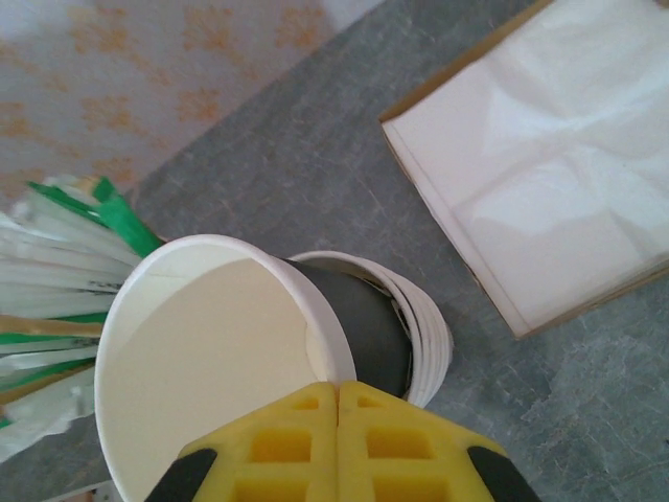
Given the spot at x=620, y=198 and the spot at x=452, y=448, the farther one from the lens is the spot at x=620, y=198.
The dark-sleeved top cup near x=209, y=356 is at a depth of six inches.
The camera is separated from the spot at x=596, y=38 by twelve inches.
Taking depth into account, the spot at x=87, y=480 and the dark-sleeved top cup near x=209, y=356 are eighteen inches apart.
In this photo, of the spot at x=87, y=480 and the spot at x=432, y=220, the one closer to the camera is the spot at x=432, y=220.
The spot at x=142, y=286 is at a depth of five inches.
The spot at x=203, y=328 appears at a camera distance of six inches.
